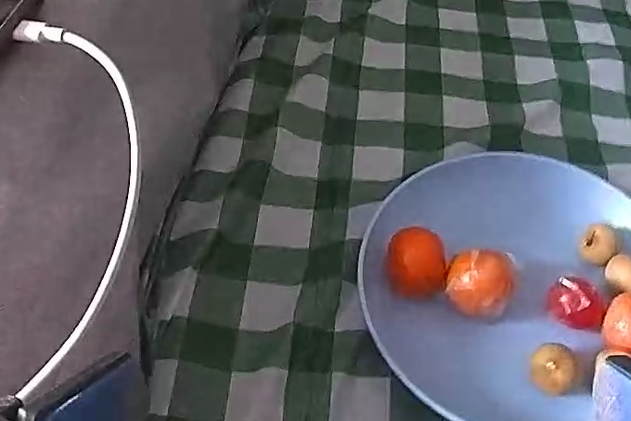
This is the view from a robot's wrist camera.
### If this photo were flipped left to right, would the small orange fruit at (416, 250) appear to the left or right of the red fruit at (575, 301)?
Right

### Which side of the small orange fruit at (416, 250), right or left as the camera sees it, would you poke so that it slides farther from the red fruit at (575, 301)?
Right

